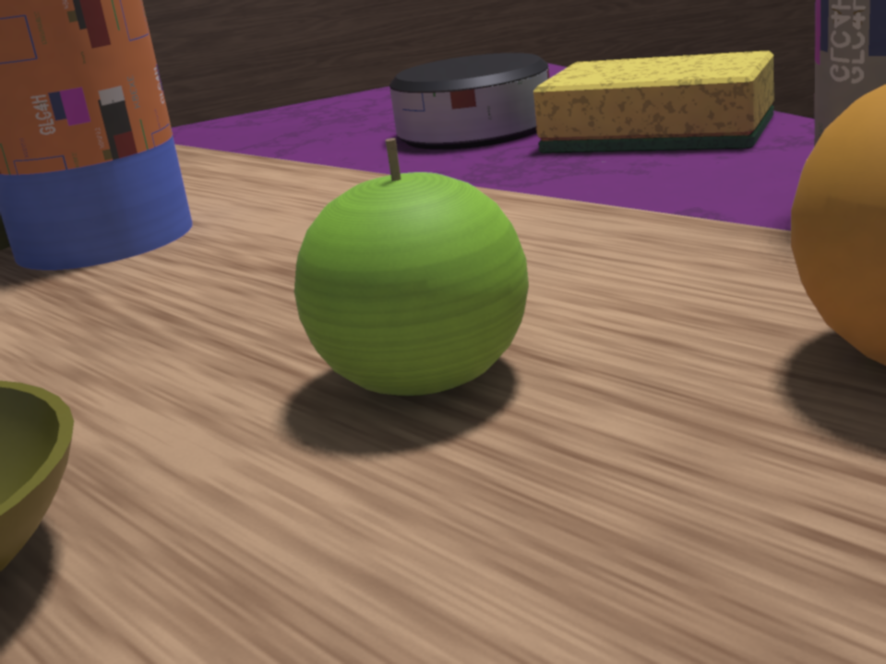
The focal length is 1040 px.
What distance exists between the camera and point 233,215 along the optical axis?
0.467m

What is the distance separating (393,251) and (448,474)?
0.053 m

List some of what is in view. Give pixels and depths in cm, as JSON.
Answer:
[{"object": "can", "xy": [468, 100], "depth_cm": 51.8}]

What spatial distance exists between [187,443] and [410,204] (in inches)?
3.29

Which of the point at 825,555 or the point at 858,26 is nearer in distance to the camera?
the point at 825,555

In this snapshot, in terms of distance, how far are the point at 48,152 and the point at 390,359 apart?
8.76 inches

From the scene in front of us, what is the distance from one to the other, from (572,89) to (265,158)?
7.15 inches

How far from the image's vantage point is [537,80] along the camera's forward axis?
531 mm

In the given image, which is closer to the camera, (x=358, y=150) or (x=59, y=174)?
(x=59, y=174)

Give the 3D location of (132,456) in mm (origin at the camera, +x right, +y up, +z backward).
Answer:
(-78, -31, -262)

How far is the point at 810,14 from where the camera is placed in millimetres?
3687

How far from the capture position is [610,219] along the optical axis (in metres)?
0.391

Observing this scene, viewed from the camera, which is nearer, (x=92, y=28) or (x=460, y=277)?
(x=460, y=277)

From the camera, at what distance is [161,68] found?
295.9 centimetres

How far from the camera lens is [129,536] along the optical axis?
0.745 feet

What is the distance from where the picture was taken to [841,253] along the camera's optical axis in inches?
8.88

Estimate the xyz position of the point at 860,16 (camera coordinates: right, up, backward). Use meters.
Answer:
(0.130, 0.099, -0.325)

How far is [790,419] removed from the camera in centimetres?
23.7
